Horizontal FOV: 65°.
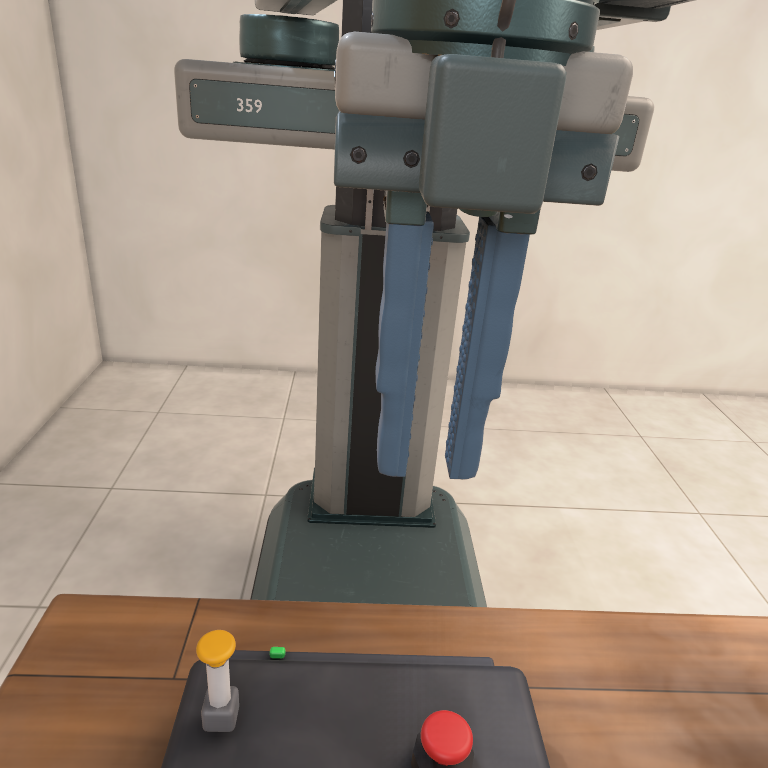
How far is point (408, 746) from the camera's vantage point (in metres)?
0.34

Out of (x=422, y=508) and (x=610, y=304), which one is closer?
(x=422, y=508)

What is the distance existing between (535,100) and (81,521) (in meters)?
1.79

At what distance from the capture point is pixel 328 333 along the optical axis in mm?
1154

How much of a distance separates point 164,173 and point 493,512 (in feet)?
5.43

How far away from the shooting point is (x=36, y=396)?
2.00 metres

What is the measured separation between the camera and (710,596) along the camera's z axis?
5.172ft

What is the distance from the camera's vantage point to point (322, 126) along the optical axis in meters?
0.75

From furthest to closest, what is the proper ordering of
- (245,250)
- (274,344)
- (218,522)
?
(274,344) > (245,250) > (218,522)

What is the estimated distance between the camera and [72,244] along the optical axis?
7.219ft

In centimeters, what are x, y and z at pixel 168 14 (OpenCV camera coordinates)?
(-70.4, -120.7, 197.0)

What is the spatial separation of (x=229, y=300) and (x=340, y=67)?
7.711 ft

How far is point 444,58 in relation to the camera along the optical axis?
0.14 metres

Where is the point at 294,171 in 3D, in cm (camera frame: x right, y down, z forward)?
(-32.7, -77.6, 220.2)

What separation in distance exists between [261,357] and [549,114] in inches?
96.55

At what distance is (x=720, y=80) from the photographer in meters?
2.10

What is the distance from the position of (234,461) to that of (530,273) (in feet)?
4.42

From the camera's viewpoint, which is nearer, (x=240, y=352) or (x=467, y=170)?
(x=467, y=170)

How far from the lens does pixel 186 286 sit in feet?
7.83

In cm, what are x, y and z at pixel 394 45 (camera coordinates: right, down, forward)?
(0.3, -8.9, 15.9)

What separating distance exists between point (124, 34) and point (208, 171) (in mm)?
484

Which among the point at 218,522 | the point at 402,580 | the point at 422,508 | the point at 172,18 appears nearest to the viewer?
the point at 402,580
